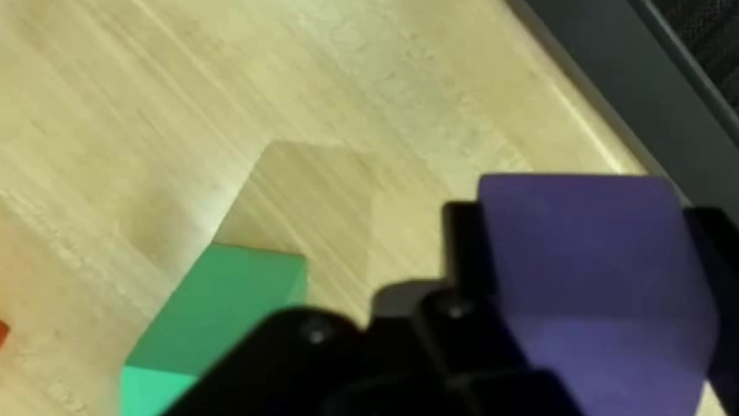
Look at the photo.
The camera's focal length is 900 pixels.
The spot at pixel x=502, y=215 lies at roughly 6.3 in from the camera.
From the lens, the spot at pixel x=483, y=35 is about 11.0 in away.
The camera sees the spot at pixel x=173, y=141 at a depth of 12.4 in.
